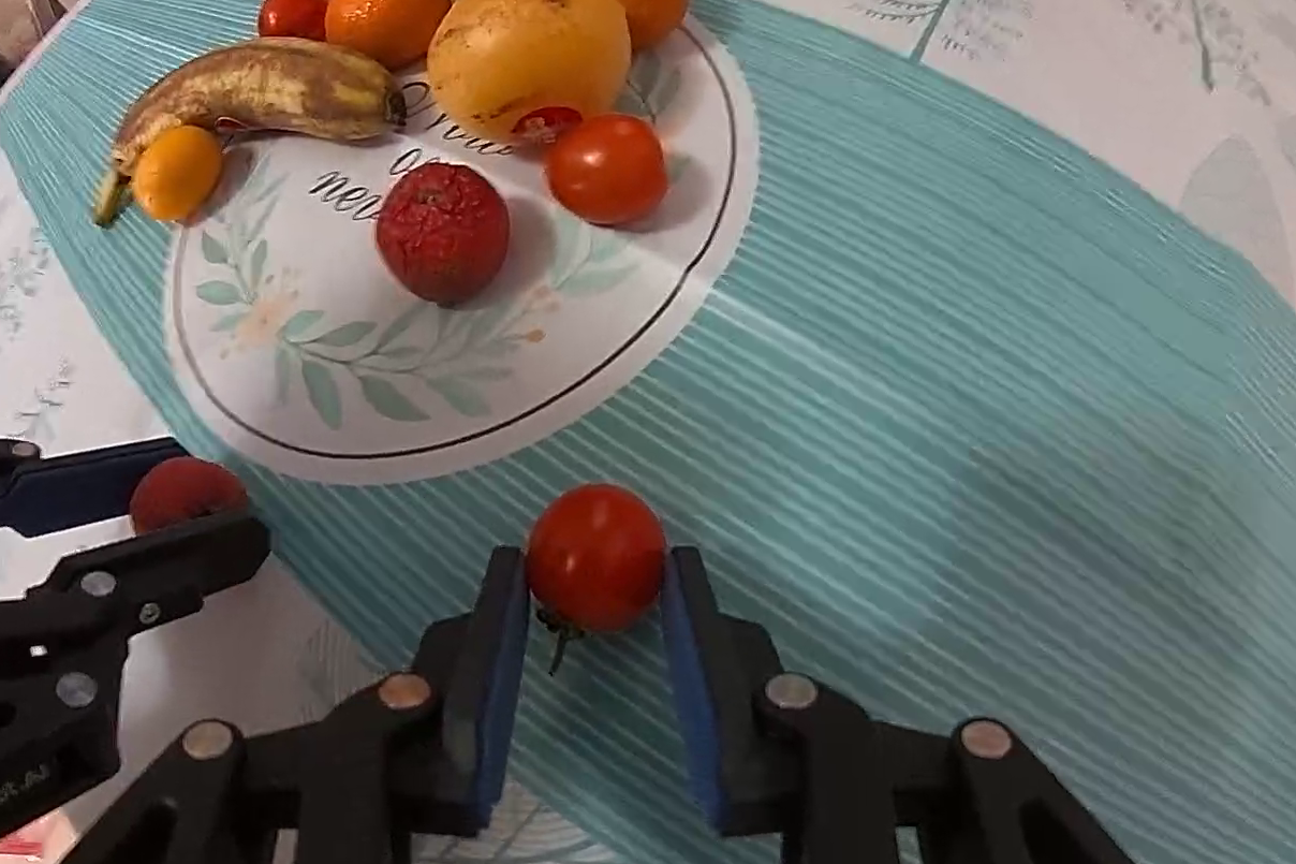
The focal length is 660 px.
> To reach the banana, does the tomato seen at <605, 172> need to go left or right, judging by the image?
Left.
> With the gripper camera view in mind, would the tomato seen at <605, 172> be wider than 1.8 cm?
Yes.
